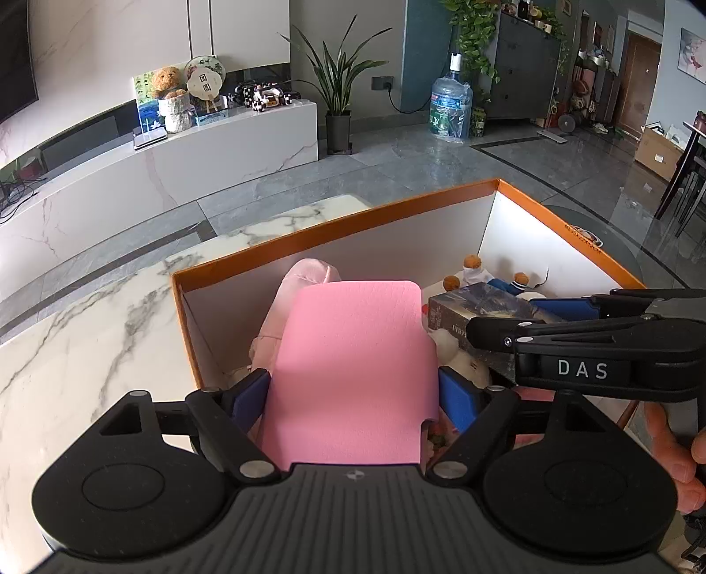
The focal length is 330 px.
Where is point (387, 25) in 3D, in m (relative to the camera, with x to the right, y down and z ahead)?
(0.194, -1.606, 1.468)

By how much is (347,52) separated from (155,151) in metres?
1.165

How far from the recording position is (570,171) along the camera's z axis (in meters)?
1.775

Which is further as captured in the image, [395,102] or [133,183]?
[395,102]

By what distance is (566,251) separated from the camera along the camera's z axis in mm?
247

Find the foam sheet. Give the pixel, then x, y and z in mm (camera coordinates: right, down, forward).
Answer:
(353, 366), at (-1, 30, 135)

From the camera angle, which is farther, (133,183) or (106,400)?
(133,183)

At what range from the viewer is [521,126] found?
2.395 m

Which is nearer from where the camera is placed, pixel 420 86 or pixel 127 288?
pixel 127 288

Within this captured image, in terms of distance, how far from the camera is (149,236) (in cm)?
110.6

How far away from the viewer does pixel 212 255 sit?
376 mm

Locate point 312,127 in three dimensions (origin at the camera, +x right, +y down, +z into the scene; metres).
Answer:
(-0.198, -0.790, 1.408)

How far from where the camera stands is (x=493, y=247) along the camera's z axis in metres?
0.329

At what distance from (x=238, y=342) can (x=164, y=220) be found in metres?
1.225

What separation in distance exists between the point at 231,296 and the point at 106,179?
1.250m

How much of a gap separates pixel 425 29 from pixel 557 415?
2.367 meters

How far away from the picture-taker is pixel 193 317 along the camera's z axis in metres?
0.204

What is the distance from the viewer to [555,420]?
71 mm
